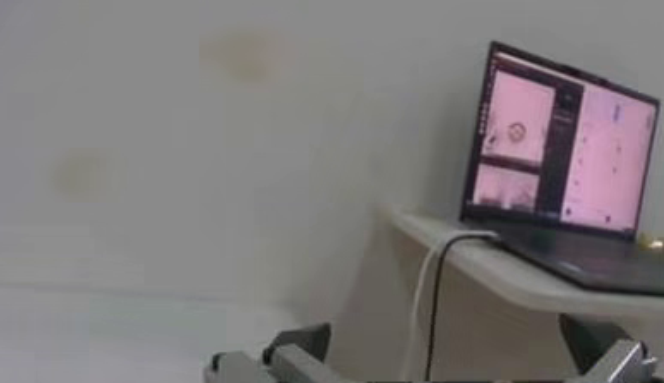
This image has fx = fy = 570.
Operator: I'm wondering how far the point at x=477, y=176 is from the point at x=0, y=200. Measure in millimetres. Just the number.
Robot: 573
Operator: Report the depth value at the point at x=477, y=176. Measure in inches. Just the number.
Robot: 30.1
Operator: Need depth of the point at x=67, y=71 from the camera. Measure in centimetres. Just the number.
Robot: 69.3
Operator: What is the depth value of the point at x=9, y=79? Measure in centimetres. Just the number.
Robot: 68.1
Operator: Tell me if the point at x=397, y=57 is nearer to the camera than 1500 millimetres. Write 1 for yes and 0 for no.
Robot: 1
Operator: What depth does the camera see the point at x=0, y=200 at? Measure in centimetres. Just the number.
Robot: 69.5
